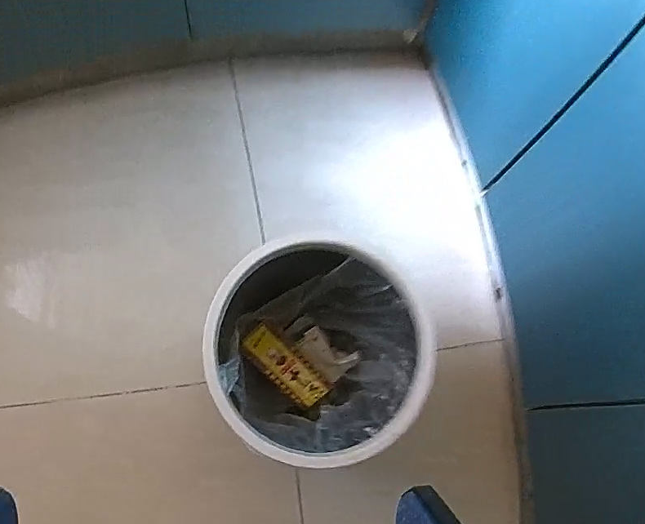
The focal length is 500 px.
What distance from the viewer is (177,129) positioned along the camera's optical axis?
835mm

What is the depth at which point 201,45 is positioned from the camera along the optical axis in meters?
0.809

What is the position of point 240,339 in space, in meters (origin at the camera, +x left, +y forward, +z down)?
(0.104, 0.619, 0.098)

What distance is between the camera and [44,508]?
0.592 meters

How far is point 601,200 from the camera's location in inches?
19.50

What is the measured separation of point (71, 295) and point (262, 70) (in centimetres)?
54.9

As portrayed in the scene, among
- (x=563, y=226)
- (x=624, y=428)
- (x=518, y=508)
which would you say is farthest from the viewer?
(x=518, y=508)

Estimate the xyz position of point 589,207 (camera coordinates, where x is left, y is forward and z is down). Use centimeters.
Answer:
(-31.5, 51.8, -7.4)

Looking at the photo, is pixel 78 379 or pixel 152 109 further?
pixel 152 109

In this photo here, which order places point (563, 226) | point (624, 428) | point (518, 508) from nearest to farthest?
point (624, 428)
point (563, 226)
point (518, 508)

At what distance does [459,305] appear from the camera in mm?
810

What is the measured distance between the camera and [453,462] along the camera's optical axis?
2.392ft

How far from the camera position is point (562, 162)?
55.8 centimetres

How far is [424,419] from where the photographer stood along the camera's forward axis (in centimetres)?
74.3

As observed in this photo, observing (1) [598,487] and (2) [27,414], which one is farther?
(2) [27,414]

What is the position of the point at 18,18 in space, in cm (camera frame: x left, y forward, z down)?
(43.8, 60.5, -41.2)

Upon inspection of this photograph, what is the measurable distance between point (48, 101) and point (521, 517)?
3.655 ft

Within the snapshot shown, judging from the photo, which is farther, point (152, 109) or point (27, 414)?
point (152, 109)

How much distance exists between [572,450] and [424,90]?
70.0 cm

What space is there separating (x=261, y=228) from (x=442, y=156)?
1.220 ft

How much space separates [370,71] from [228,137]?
1.066 feet

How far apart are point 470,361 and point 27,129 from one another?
89.2 cm

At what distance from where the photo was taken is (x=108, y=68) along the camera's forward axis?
0.803m
